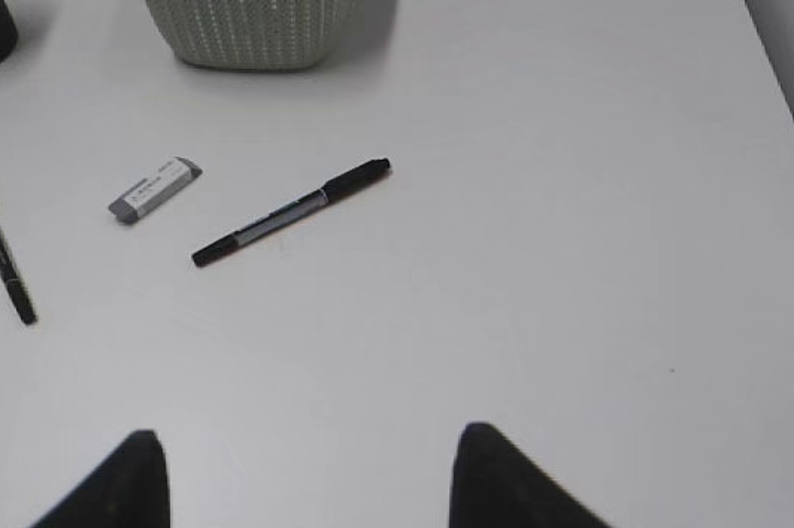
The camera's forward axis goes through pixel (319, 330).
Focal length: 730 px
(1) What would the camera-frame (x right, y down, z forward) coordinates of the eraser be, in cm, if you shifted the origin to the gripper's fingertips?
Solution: (-8.7, -12.5, 33.7)
